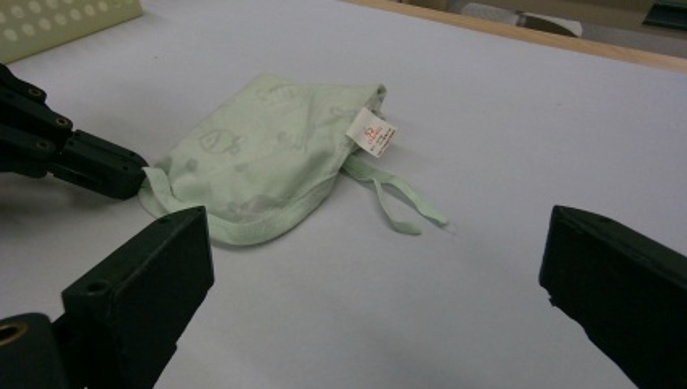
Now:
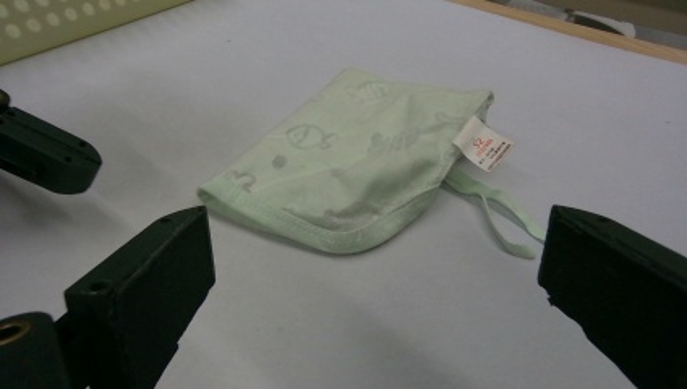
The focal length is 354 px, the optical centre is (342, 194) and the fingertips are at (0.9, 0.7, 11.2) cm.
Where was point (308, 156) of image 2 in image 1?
[218, 158]
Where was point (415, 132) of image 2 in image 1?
[312, 126]
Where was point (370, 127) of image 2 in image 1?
[276, 126]
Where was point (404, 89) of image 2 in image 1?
[309, 89]
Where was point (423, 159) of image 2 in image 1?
[320, 151]
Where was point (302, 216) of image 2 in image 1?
[210, 212]
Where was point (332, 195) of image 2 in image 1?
[237, 191]
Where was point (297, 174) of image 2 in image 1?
[207, 175]
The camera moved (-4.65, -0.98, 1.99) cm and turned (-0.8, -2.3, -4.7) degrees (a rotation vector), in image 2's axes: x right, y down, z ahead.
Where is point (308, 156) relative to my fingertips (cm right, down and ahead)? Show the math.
In image 1: (218, 158)
Lens distortion: small
Without the rotation = (218, 158) rotated by (0.8, 2.3, 4.7) degrees = (237, 144)
Parallax in x = 237 - 308 = -71 px
Pixels from centre = 237 - 342 = -105 px
Depth = (focal length * move right - pixels from centre * move ahead) / parallax = (354 * (-4.65) - (-105) * 1.99) / (-71) = (-1646.1 - (-208.95)) / (-71) = -1437.15 / (-71) = 20.2 cm
Right of the camera = (x - centre x) * depth / focal length = (308 - 342) * 20.2 / 354 = -1.9 cm
Down from the camera = (y - centre y) * depth / focal length = (156 - 194) * 20.2 / 354 = -2.2 cm
Offset = (right, down, depth) - fingertips = (-1.9, -2.2, 20.2) - (0.9, 0.7, 11.2) = (-2.8, -2.9, 9.0) cm
Between the fingers? no
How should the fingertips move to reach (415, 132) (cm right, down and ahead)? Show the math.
In image 1: (312, 126)
Lens distortion: small
Without the rotation = (312, 126) rotated by (0.8, 2.3, 4.7) degrees = (332, 119)
Parallax in x = 332 - 415 = -83 px
Pixels from centre = 332 - 342 = -10 px
Depth = (focal length * move right - pixels from centre * move ahead) / parallax = (354 * (-4.65) - (-10) * 1.99) / (-83) = (-1646.1 - (-19.9)) / (-83) = -1626.2 / (-83) = 19.6 cm
Right of the camera = (x - centre x) * depth / focal length = (415 - 342) * 19.6 / 354 = 4.0 cm
Down from the camera = (y - centre y) * depth / focal length = (132 - 194) * 19.6 / 354 = -3.4 cm
Offset = (right, down, depth) - fingertips = (4.0, -3.4, 19.6) - (0.9, 0.7, 11.2) = (3.1, -4.1, 8.4) cm
Between the fingers? no
